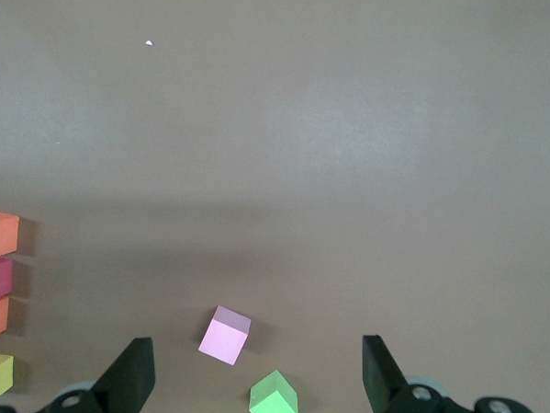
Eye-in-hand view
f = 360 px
[INFO] end effector to the pink cube seen at 228,331 axial: 39 cm
[INFO] the pink cube seen at 228,331 left-right offset: left: 7 cm
